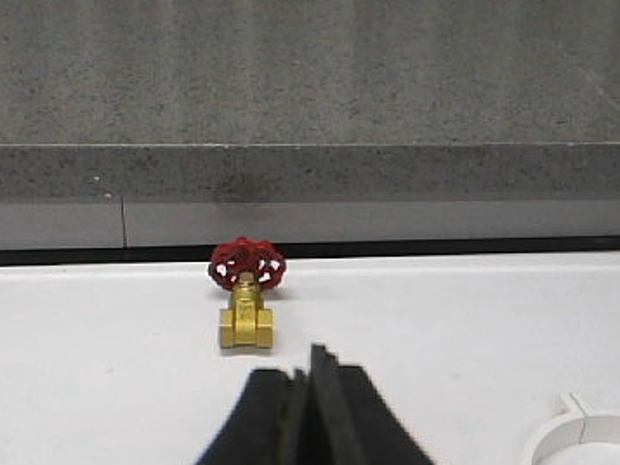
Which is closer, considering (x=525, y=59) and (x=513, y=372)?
(x=513, y=372)

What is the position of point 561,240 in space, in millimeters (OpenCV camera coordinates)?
(190, 6, 647)

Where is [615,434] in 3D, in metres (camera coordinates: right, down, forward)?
(0.171, 0.113, 0.483)

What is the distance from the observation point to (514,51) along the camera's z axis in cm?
73.5

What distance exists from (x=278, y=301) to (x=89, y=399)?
146 mm

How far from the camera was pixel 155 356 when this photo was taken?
20.84 inches

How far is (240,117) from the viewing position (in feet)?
1.976

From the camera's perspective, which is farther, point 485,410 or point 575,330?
point 575,330

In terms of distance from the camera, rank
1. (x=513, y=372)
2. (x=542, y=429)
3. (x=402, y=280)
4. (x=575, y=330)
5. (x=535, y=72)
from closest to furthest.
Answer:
1. (x=542, y=429)
2. (x=513, y=372)
3. (x=575, y=330)
4. (x=402, y=280)
5. (x=535, y=72)

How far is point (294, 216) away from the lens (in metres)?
0.609

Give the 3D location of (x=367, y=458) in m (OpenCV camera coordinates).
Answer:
(0.006, 0.025, 0.093)

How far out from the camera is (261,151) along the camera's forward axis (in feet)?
1.869

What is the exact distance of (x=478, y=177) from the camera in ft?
1.949

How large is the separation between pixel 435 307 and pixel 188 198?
18.5cm

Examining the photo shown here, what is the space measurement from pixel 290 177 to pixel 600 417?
247 millimetres

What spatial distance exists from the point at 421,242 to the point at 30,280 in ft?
0.925

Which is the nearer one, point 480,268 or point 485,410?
point 485,410

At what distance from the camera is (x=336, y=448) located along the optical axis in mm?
97

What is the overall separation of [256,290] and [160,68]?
0.227 meters

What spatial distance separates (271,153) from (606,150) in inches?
9.11

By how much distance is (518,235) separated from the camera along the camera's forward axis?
0.638m

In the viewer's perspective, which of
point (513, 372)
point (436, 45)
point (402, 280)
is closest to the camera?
point (513, 372)

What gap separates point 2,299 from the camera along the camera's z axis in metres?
0.572
